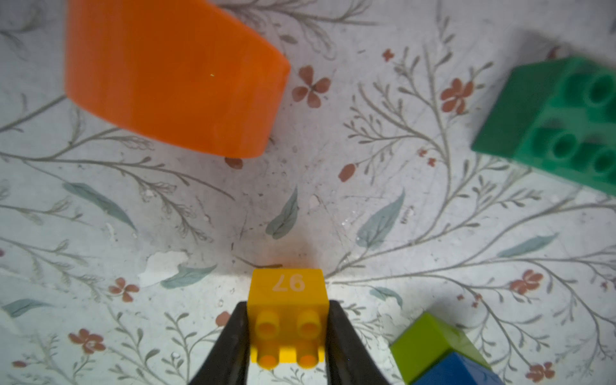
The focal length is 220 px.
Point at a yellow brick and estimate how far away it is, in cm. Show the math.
Pixel: (287, 295)
Edge pixels: (248, 319), (326, 319)
Span in the image = 326 - 248 = 78 px
True span ~ 2.9 cm
Depth = focal length * true span / span in the image = 220 * 2.9 / 78 = 8.2 cm
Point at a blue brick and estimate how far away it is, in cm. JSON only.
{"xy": [456, 371], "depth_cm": 9.4}
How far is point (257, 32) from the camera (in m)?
0.075
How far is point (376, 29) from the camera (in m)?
0.075
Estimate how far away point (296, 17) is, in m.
0.074
